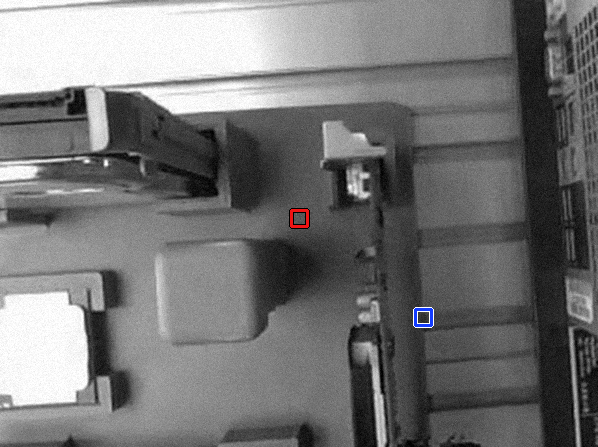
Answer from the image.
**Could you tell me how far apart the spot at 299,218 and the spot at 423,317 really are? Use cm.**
7.5cm

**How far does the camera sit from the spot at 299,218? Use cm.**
34.7cm

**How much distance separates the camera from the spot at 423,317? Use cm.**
34.5cm

